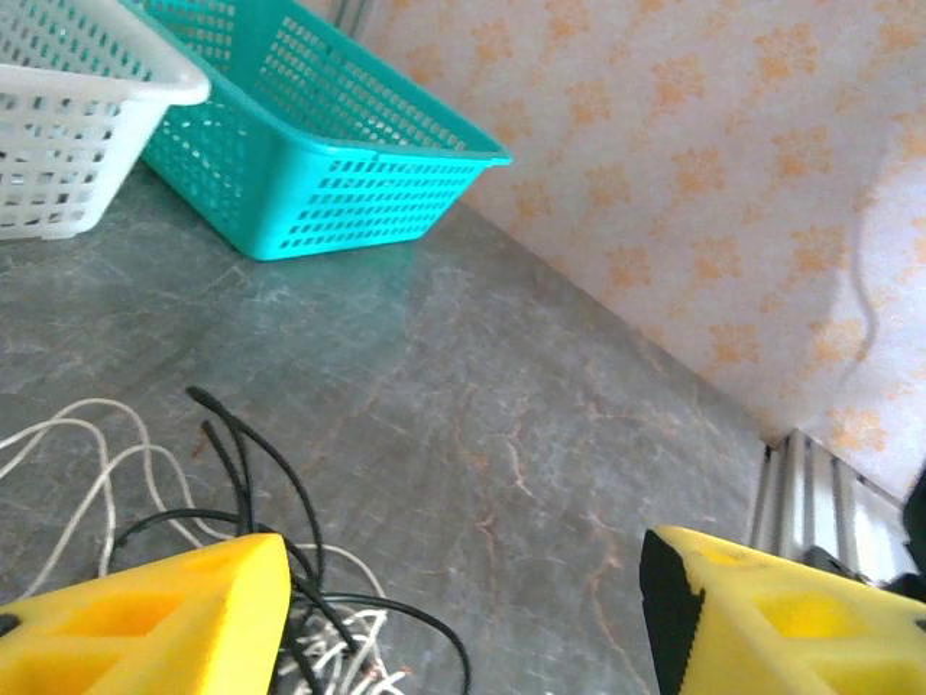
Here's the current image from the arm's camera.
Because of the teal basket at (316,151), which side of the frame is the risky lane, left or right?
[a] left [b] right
a
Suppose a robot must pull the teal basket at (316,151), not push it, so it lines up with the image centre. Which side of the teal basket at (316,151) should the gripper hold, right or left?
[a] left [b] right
b
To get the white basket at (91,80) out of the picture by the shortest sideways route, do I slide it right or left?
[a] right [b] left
b
